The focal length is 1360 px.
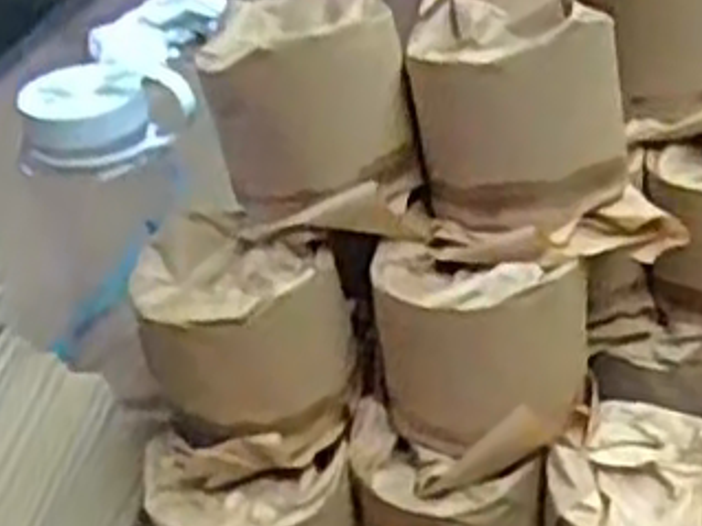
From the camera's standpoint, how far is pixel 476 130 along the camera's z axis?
63.9 centimetres

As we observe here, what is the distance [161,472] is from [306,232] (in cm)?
13.2

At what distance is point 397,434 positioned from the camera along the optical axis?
2.098 ft

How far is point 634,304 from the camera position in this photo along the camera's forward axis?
695mm

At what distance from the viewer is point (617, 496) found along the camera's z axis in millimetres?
604

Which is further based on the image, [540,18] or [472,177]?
[472,177]

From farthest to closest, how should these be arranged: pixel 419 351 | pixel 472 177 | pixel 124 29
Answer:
pixel 124 29 → pixel 472 177 → pixel 419 351

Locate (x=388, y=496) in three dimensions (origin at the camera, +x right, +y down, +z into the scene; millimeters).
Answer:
(17, 106, 615)

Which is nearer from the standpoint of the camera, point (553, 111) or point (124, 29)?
point (553, 111)

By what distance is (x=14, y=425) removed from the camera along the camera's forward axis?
2.357 ft

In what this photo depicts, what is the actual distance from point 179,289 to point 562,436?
0.626 ft

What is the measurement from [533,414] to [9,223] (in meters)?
0.861

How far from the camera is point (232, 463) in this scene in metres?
0.636

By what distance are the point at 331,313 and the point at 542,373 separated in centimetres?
10.5

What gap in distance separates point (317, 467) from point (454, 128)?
171 mm

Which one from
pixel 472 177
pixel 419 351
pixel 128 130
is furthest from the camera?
pixel 128 130

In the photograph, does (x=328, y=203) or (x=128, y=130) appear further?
(x=128, y=130)

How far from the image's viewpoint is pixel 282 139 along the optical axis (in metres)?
0.634

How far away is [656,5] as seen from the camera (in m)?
0.669

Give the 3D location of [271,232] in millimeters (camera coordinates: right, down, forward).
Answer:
(-36, -14, 633)

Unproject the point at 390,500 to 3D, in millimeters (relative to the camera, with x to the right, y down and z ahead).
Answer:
(18, 108, 614)

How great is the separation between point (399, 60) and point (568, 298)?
0.137 meters

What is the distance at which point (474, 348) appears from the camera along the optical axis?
1.923 ft
